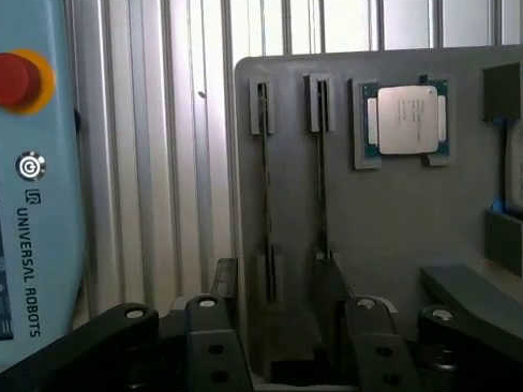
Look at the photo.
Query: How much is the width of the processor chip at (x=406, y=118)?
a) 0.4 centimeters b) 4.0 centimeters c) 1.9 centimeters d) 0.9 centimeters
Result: b
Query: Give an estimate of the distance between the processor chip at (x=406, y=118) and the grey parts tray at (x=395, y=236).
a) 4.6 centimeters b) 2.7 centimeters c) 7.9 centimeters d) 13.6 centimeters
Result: c
